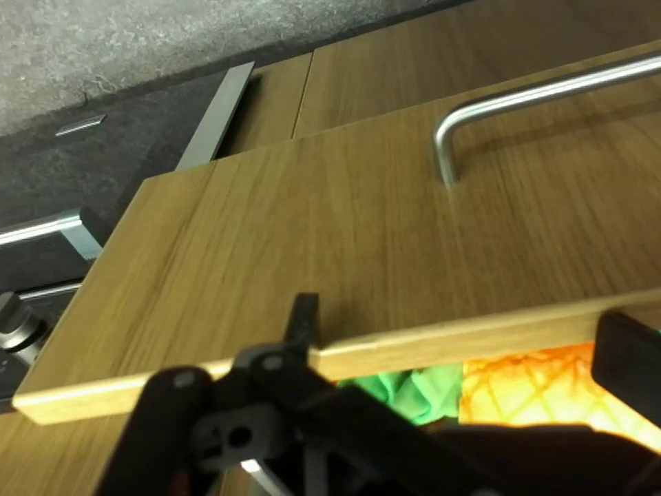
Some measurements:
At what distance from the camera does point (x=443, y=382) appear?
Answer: Looks like 24 cm.
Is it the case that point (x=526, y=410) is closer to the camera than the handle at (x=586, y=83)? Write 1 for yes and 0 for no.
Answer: 0
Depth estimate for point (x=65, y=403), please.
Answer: That's 19 cm.
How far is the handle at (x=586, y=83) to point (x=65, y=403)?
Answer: That's roughly 22 cm.
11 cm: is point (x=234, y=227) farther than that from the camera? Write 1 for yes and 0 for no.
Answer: 1
